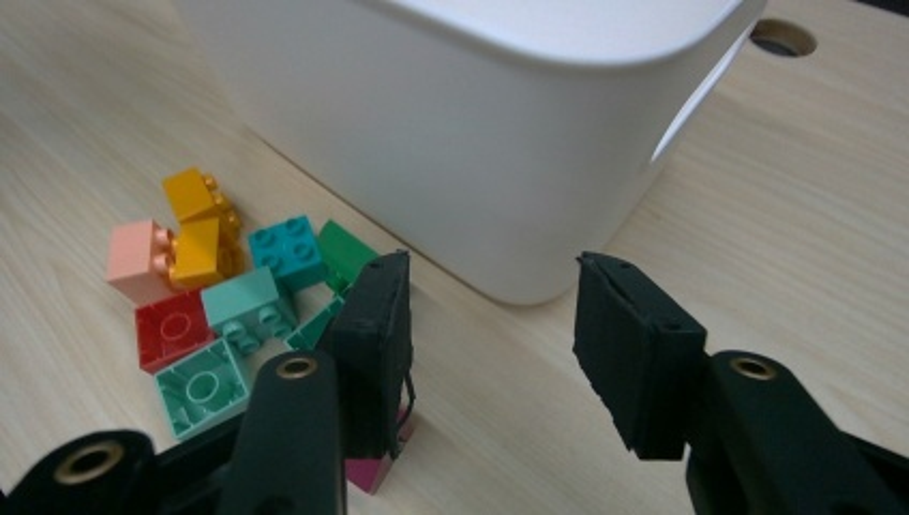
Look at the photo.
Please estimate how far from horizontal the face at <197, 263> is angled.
2 degrees
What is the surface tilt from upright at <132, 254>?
89 degrees
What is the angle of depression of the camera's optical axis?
58 degrees
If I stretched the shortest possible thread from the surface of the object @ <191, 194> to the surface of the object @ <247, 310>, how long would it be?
3.8 cm
